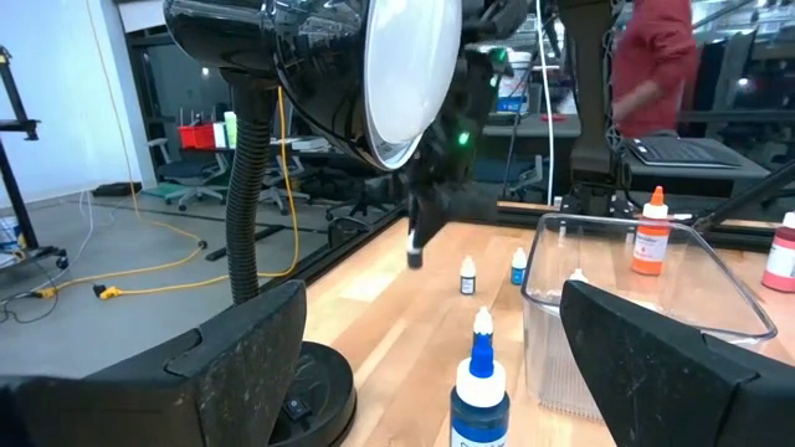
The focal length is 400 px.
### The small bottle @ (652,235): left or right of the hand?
Right

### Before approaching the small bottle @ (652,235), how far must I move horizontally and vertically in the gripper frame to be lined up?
26.8 centimetres to the right, then 10.3 centimetres down

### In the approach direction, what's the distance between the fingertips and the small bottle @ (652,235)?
Roughly 31.8 centimetres

